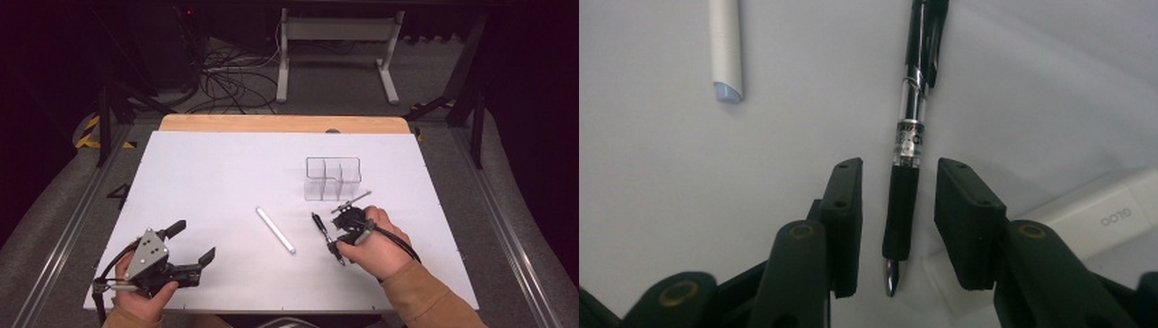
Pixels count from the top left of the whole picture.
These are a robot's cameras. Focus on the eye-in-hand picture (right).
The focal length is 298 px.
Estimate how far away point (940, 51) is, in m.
0.134
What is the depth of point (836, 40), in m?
0.141
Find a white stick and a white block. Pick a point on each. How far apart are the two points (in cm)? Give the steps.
White stick: pixel (727, 48), depth ~ 13.6 cm
White block: pixel (1098, 218), depth ~ 10.3 cm
Gap across the image ~ 16.2 cm
Depth gap = 13.6 - 10.3 = 3.3 cm
Distance = sqrt(gap across the image**2 + depth gap**2) = sqrt(16.2**2 + 3.3**2) = 16.5 cm
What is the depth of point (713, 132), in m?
0.145
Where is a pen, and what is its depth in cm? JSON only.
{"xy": [914, 130], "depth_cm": 12.4}
